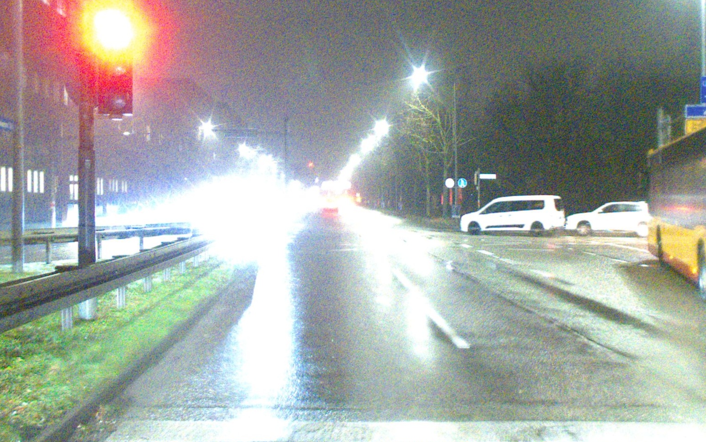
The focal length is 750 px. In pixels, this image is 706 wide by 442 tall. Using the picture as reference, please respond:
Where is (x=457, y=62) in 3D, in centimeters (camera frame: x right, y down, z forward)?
(785, -1128, 5580)

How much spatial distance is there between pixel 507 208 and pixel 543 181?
95.2 feet

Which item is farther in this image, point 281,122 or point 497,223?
point 281,122

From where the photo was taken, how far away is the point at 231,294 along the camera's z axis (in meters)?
12.5

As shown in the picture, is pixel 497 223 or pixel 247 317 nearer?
pixel 247 317

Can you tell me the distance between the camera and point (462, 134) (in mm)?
56047

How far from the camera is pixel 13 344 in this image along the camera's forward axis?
22.1ft

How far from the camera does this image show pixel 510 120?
74.4 metres

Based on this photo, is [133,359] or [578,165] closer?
[133,359]

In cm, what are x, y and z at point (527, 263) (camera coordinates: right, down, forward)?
(441, 103, 1901)

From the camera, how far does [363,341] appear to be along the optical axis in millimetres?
8625

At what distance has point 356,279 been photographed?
15.1m

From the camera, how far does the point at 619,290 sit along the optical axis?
13403mm

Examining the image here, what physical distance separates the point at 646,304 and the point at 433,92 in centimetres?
4772

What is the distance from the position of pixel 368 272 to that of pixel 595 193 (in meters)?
40.8

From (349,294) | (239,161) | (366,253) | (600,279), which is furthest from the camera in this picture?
(239,161)

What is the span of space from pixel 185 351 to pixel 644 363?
4.66 meters

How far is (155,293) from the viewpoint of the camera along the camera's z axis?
10525 millimetres

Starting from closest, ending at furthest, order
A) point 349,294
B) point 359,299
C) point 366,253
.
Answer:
1. point 359,299
2. point 349,294
3. point 366,253

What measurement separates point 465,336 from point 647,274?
9.21 m

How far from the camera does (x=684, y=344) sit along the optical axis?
845 centimetres

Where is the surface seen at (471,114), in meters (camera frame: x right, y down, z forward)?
(9.29, -7.93, 58.49)

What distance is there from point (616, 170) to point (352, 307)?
49476 mm
